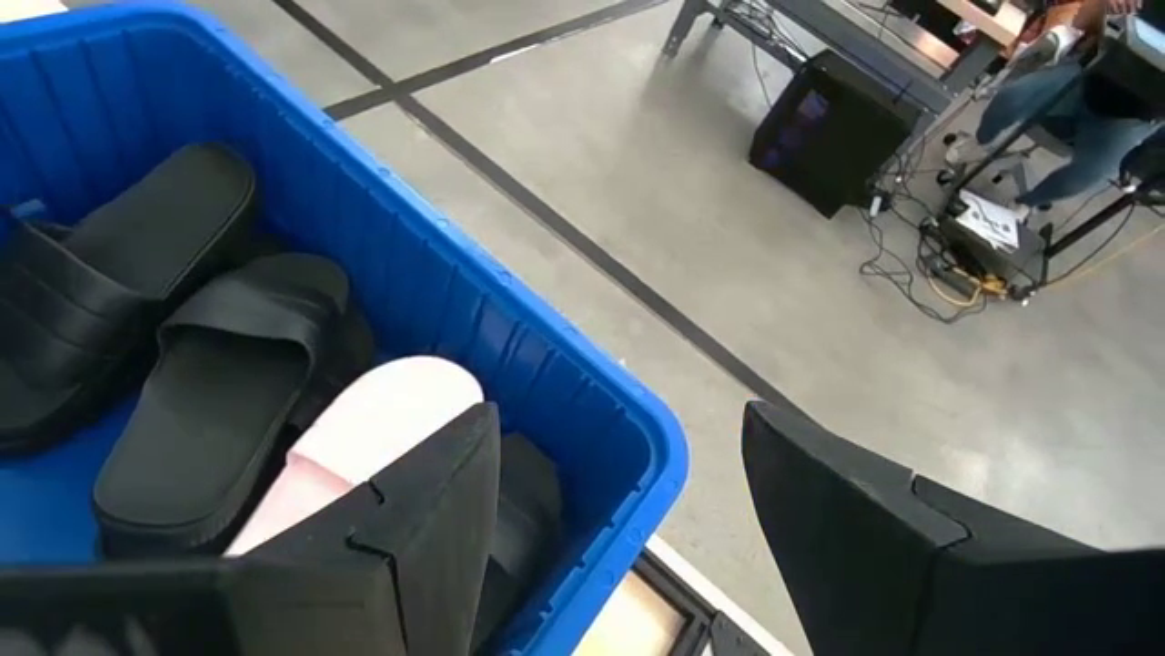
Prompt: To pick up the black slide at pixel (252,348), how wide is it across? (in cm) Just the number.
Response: 10.9

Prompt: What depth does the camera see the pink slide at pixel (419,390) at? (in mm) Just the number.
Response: 454

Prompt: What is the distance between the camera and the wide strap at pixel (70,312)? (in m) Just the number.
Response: 0.410

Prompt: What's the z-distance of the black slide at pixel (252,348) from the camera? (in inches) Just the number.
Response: 17.4

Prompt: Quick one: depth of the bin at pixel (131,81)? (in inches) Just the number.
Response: 19.1

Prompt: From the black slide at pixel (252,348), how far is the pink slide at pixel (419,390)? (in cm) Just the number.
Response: 12.8

